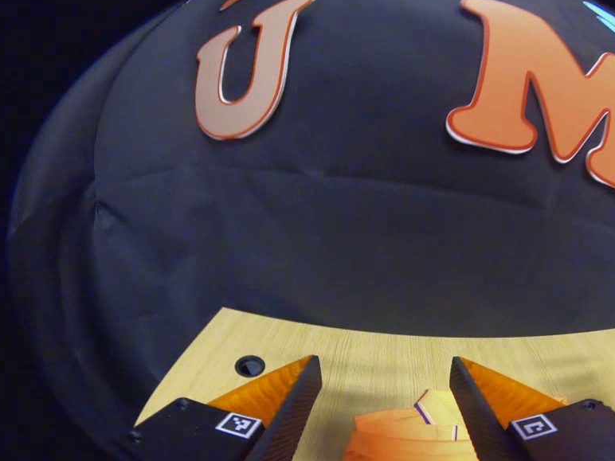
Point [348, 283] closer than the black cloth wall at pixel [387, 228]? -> no
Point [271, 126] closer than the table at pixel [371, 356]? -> yes
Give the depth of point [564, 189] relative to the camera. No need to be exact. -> 22 cm
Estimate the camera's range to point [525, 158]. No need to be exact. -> 23 cm
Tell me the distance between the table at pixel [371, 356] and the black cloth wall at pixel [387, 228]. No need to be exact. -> 27 cm
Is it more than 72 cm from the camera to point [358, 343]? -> no
